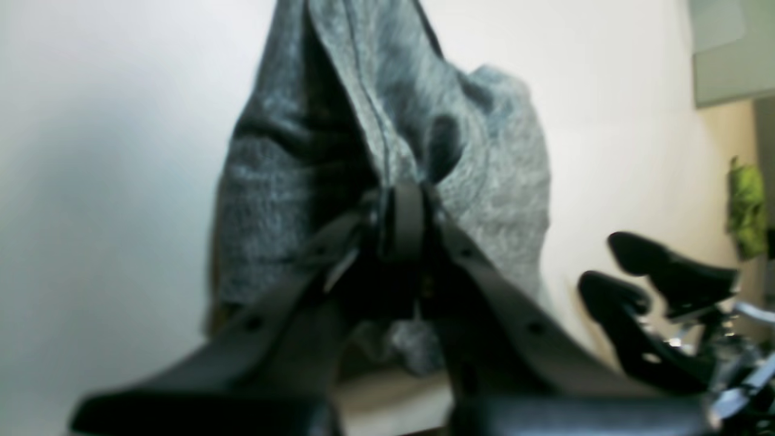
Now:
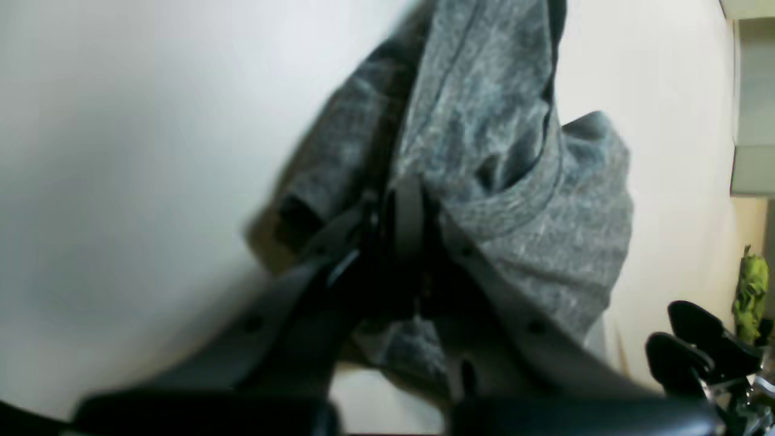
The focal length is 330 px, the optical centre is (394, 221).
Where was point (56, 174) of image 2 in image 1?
out of view
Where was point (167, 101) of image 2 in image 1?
out of view
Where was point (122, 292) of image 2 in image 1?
out of view
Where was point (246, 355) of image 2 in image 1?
on the gripper
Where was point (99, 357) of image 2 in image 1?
out of view
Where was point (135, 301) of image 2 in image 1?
out of view
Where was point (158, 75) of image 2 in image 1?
out of view
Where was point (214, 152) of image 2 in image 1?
out of view
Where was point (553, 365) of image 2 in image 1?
on the gripper
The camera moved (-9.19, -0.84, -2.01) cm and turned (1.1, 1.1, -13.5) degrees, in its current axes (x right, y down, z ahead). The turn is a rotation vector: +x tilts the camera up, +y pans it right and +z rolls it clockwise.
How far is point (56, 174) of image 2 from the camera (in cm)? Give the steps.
Same point in image 1: out of view, so can't triangulate
Estimated depth ≈ 9.1 cm
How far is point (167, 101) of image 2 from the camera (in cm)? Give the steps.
Same point in image 1: out of view, so can't triangulate
Estimated depth ≈ 10.4 cm
